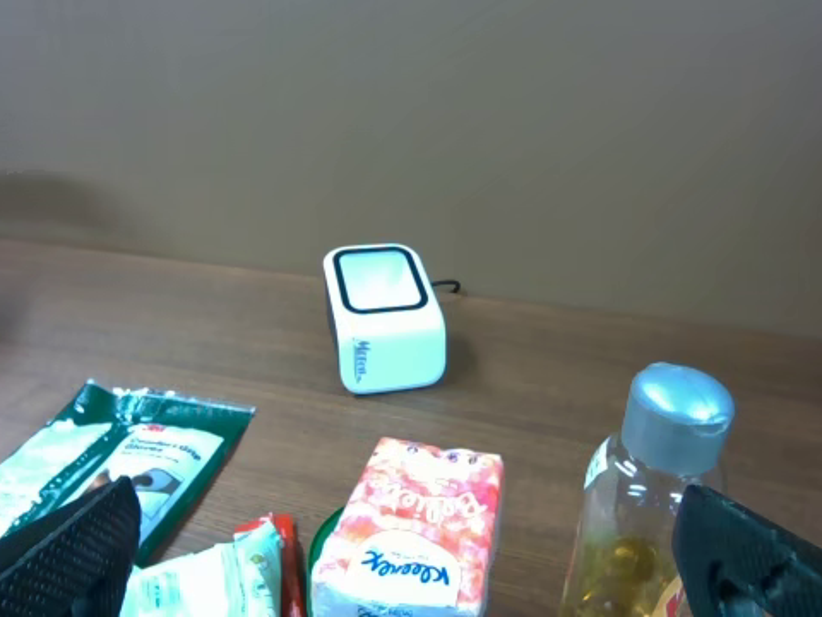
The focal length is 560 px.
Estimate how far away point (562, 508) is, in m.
0.347
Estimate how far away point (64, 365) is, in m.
0.484
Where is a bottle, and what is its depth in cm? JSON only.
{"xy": [655, 460], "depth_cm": 17.7}
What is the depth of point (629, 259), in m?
0.583
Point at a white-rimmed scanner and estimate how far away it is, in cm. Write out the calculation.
Location: (384, 307)
Edges: (330, 323), (441, 310)
Size in the image = √((441 − 330)² + (323 − 310)²) = 112 px
Actual size ≈ 9.1 cm
Depth = focal length × actual size ÷ size in the image = 560 × 9.1 ÷ 112 = 45.5 cm
